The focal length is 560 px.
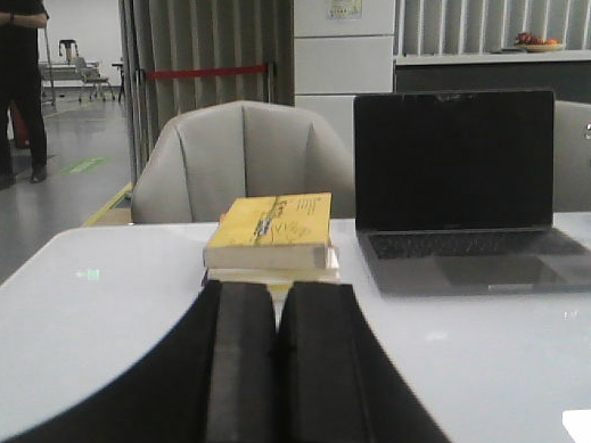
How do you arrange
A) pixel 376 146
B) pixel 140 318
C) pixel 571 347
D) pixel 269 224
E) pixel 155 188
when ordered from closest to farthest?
pixel 571 347 < pixel 140 318 < pixel 269 224 < pixel 376 146 < pixel 155 188

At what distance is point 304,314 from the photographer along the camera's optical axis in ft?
0.339

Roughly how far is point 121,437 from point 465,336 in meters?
0.551

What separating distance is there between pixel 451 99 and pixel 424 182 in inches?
5.04

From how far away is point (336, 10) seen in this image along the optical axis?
10.095ft

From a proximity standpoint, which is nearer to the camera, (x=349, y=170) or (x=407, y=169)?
(x=407, y=169)

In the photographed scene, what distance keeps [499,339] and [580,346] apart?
0.240 feet

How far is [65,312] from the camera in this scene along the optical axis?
0.637m

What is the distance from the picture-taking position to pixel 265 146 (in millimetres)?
1208

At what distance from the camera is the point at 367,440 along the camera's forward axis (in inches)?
2.88

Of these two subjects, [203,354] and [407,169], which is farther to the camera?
[407,169]

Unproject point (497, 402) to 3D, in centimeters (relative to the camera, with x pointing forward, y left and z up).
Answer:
(47.6, -16.6, -14.9)

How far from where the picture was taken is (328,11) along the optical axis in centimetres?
308.1

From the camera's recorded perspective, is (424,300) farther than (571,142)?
No

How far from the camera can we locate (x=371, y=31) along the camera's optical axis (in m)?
3.106

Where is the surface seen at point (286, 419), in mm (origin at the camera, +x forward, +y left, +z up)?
(79, 1, -27)

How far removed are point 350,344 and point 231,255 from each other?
0.557 meters

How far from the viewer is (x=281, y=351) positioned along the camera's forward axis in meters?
0.099

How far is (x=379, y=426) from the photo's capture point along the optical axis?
0.250 feet

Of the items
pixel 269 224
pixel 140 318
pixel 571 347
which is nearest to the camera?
pixel 571 347

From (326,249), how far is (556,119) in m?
0.745

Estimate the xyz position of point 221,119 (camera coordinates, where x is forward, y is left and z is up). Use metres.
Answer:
(1.192, 0.160, 0.221)

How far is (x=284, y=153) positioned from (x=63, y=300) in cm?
63.6
